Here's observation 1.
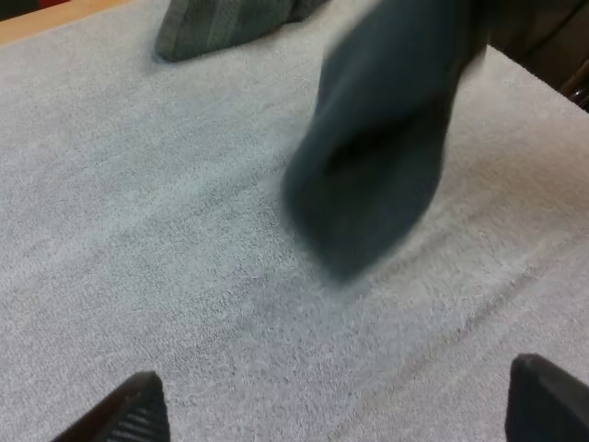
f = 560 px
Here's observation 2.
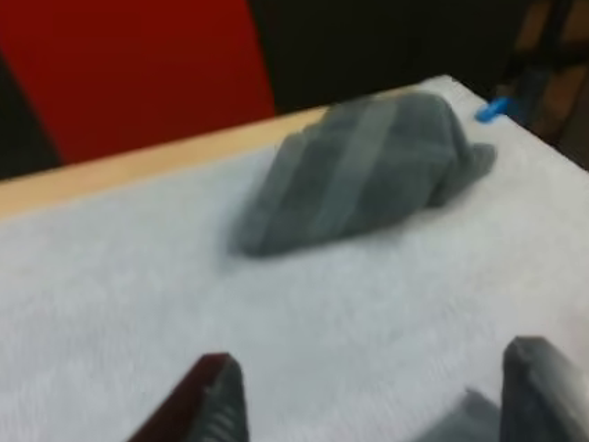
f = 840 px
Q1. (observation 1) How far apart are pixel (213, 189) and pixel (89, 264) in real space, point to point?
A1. 0.108 metres or so.

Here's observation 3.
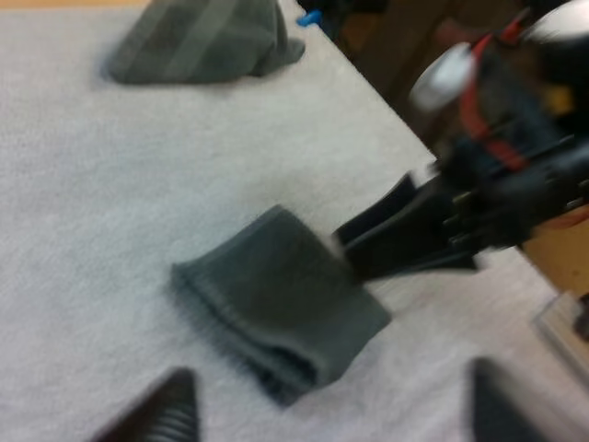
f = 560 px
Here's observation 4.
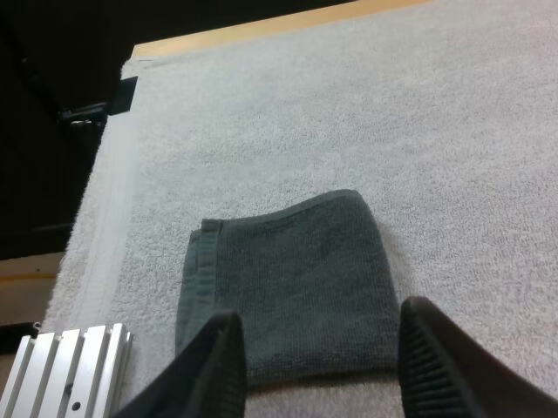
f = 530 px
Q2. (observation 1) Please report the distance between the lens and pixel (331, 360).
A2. Its depth is about 0.392 metres.

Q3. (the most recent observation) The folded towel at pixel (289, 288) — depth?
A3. Estimated at 0.334 metres.

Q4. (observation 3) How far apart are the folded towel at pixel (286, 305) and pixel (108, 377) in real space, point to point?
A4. Roughly 0.143 metres.

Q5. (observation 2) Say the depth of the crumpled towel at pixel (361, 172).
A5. About 0.599 metres.

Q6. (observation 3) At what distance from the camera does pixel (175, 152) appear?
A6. It's roughly 0.498 metres from the lens.

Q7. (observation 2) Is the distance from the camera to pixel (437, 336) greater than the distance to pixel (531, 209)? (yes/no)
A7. No

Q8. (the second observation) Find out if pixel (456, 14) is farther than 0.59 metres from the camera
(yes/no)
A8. Yes

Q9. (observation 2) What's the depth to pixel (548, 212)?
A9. Pixel (548, 212) sits about 0.616 metres away.

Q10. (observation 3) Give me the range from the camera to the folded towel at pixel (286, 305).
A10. The folded towel at pixel (286, 305) sits about 0.441 metres away.

